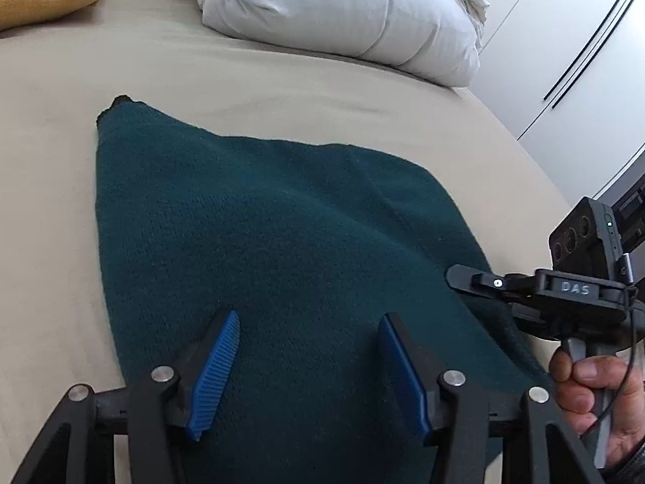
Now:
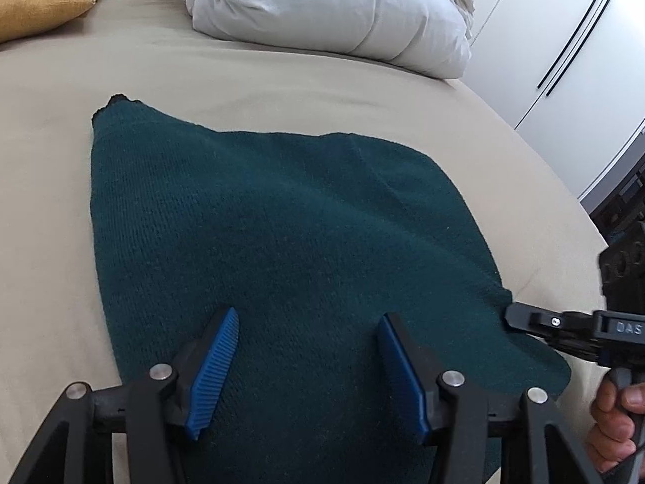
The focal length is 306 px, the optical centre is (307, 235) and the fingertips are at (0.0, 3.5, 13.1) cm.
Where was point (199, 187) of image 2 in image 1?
[204, 191]
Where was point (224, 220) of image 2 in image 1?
[229, 223]
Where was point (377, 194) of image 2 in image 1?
[374, 204]
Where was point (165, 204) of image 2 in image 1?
[170, 206]
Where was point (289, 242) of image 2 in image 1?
[291, 246]
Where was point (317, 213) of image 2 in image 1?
[317, 220]
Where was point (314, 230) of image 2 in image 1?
[314, 236]
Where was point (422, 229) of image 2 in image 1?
[416, 239]
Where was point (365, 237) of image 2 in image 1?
[362, 244]
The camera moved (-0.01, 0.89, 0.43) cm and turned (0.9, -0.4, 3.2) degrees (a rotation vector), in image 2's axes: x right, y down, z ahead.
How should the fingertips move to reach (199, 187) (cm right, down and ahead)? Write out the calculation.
In image 1: (204, 191)
Lens distortion: too large to triangulate
Depth ≈ 15.3 cm
Right of the camera ≈ -5.7 cm
Down from the camera ≈ -2.5 cm
Offset = (right, down, depth) - fingertips = (-5.7, -2.5, 15.3) - (0.0, 3.5, 13.1) = (-5.7, -6.0, 2.2) cm
Is that point where the fingertips would close? no
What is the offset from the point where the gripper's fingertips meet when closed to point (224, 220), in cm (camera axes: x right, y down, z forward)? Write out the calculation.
In image 1: (229, 223)
Lens distortion: too large to triangulate
Depth ≈ 14.6 cm
Right of the camera = (x - centre x) × depth / focal length = (224 - 307) × 14.6 / 306 = -4.0 cm
Down from the camera = (y - centre y) × depth / focal length = (220 - 235) × 14.6 / 306 = -0.7 cm
Offset = (right, down, depth) - fingertips = (-4.0, -0.7, 14.6) - (0.0, 3.5, 13.1) = (-4.0, -4.2, 1.5) cm
Is that point where the fingertips would close? no
